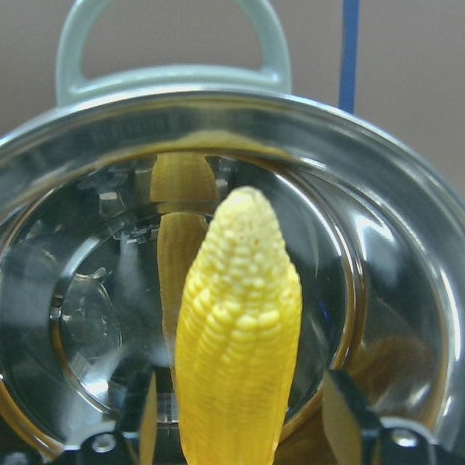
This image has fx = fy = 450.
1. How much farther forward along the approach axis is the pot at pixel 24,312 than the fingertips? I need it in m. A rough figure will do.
0.07 meters forward.
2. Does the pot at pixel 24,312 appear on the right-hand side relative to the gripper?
No.
